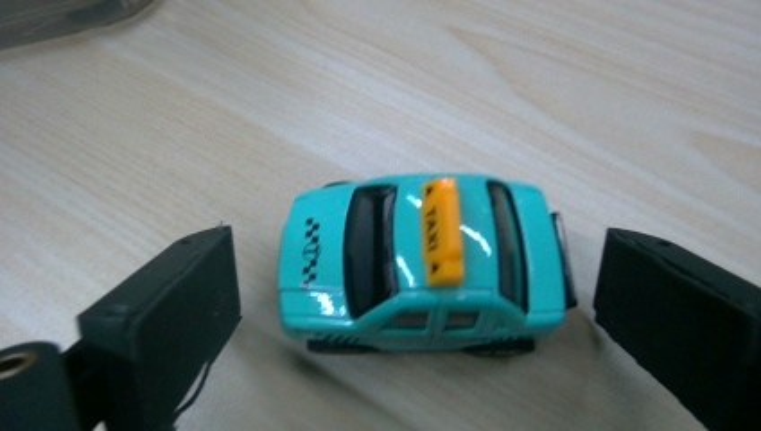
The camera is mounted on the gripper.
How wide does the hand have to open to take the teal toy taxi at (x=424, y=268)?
around 38 millimeters
